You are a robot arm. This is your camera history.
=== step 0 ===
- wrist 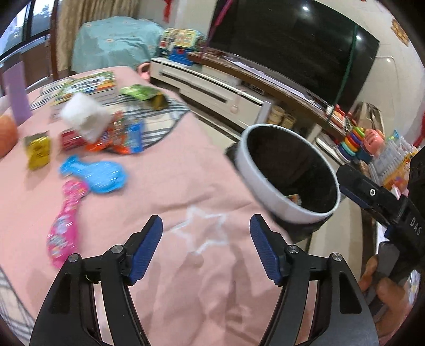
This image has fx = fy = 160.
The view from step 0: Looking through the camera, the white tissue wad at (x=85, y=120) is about 16.4 cm away.
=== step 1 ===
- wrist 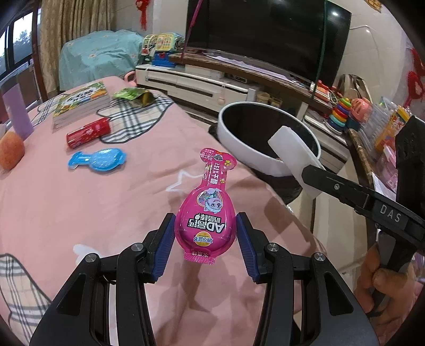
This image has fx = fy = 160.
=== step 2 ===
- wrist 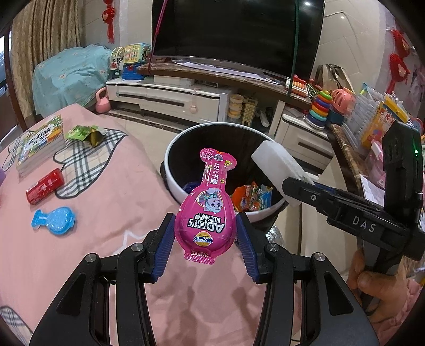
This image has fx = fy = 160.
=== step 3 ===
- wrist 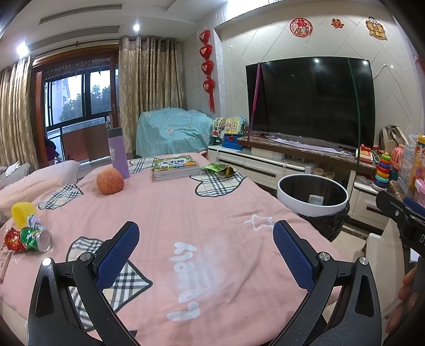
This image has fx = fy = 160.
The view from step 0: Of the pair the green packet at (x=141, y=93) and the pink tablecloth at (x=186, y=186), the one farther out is the green packet.
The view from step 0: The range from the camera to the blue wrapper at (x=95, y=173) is 16.5 cm.
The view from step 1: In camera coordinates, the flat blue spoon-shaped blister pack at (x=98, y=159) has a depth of 19.9 cm.
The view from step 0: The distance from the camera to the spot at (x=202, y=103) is 119.4 cm.
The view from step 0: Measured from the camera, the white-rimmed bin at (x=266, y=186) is 18.4 cm away.
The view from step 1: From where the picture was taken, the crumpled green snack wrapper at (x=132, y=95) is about 31.6 cm away.
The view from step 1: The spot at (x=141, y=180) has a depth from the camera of 20.0 cm.
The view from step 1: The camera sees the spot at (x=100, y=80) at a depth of 46.5 cm.
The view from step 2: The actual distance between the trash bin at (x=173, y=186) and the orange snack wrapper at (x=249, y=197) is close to 14.8 cm.
